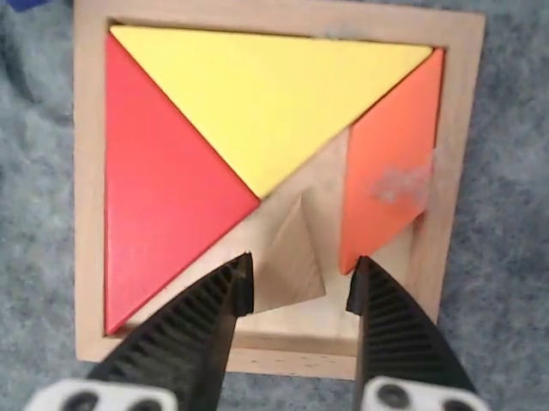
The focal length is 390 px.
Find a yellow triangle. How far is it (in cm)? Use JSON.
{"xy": [267, 103], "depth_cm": 12.0}
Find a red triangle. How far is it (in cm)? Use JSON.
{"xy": [164, 198], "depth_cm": 12.5}
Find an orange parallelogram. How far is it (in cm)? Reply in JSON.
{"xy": [391, 180], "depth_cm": 12.4}
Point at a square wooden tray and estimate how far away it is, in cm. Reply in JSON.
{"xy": [86, 256], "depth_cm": 12.9}
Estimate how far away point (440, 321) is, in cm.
13.9
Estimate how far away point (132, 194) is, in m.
0.12
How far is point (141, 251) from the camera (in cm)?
12.8
